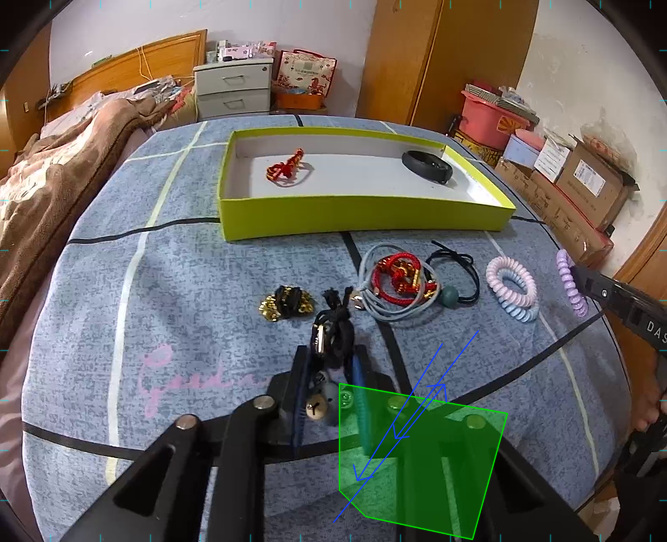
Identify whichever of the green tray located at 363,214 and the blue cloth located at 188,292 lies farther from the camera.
The green tray
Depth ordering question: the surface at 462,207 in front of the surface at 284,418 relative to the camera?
Nope
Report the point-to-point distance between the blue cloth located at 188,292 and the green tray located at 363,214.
5.0 inches
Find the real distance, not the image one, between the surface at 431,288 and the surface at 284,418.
4.6 inches
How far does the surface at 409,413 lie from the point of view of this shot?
2.8 inches
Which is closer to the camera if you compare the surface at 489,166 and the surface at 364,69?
The surface at 489,166
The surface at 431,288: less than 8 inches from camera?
Yep
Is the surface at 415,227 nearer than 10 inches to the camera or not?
Yep
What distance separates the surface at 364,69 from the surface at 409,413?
75.3 inches
